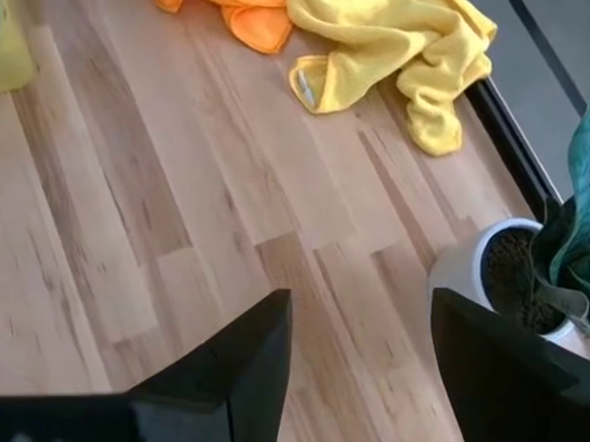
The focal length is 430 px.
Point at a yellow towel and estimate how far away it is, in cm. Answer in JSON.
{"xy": [421, 34], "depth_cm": 40.0}
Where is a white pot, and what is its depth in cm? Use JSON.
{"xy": [457, 269], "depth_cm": 34.1}
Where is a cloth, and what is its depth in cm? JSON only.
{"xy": [255, 15], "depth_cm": 41.2}
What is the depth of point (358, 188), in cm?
39.6
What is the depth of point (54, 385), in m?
0.29
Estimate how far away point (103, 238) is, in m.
0.33
